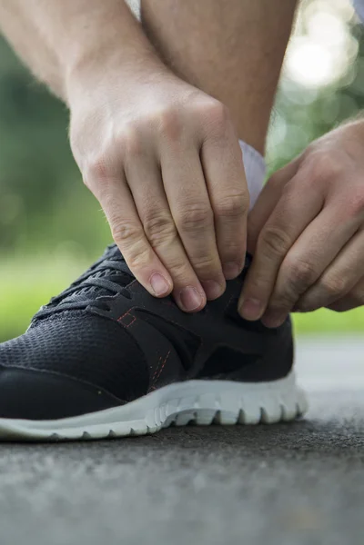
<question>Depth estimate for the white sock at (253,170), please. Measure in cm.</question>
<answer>It's 72.2 centimetres away.</answer>
